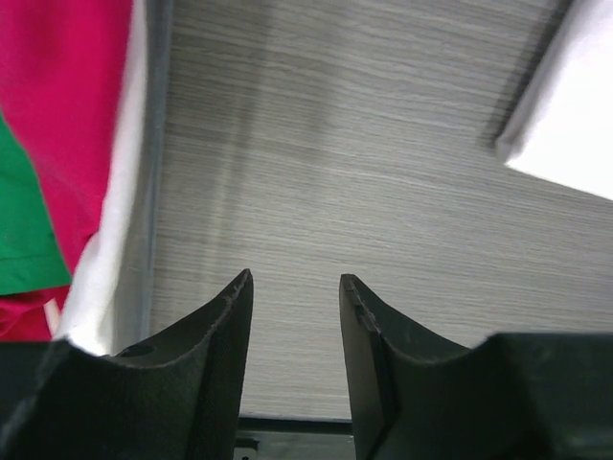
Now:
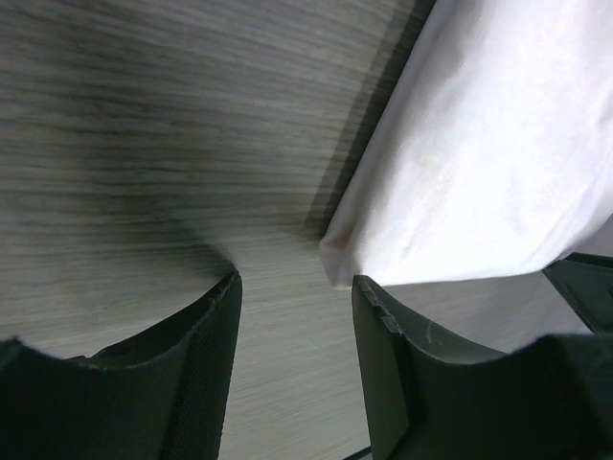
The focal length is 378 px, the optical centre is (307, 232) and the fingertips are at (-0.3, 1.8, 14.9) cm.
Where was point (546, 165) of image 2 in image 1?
out of view
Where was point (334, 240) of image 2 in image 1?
[507, 137]
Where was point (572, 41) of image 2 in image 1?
out of view
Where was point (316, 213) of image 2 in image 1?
[497, 116]
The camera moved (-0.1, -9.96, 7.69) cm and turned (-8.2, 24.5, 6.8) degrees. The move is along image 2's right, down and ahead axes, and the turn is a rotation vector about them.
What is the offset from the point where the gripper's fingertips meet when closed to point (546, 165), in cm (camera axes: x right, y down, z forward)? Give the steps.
Match in image 1: out of view, so can't triangulate
Depth ≈ 18.2 cm
Right of the camera ≈ 11.7 cm
Down from the camera ≈ -3.3 cm
From the fingertips = (right, down, depth) − fingertips = (11.7, -3.3, 18.2) − (-0.3, 1.8, 14.9) = (12.0, -5.1, 3.3) cm
Is that point where the fingertips would close? no
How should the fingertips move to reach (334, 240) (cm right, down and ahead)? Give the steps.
Match in image 1: (507, 137)
Lens distortion: small
With the camera's turn undone = (507, 137) rotated by (8.2, -24.5, -6.8) degrees = (320, 78)
Disparity in y = 78 − 240 = -162 px
Pixels from centre = 78 − 232 = -154 px
Depth = (focal length × move down − pixels from centre × move ahead) / disparity = (378 × (-9.96) − (-154) × 7.69) / (-162) = (-3764.88 − (-1184.26)) / (-162) = -2580.62 / (-162) = 15.9 cm
Right of the camera = (x − centre x) × depth / focal length = (334 − 307) × 15.9 / 378 = 1.1 cm
Down from the camera = (y − centre y) × depth / focal length = (240 − 232) × 15.9 / 378 = 0.3 cm
From the fingertips = (right, down, depth) − fingertips = (1.1, 0.3, 15.9) − (-0.3, 1.8, 14.9) = (1.4, -1.5, 1.0) cm
Is that point where the fingertips would close? no
